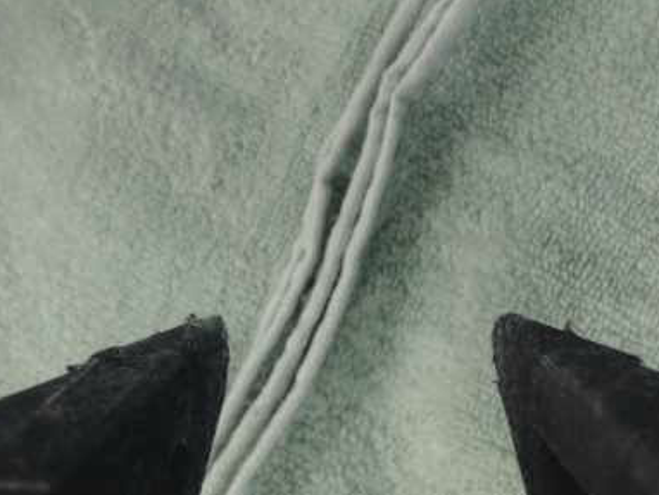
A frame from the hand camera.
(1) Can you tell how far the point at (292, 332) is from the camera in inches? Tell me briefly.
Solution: Depth: 10.0 in.
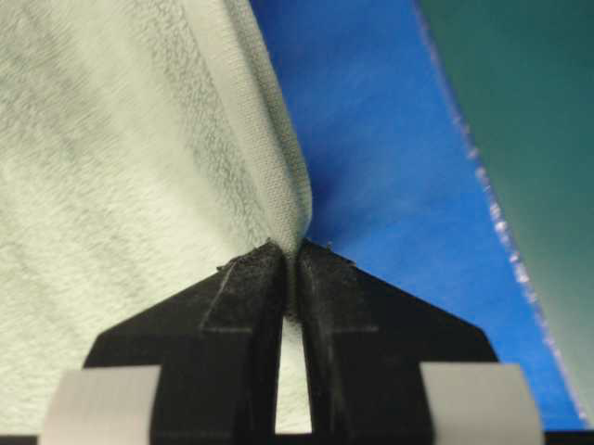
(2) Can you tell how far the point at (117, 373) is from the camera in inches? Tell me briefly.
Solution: Depth: 3.1 in.
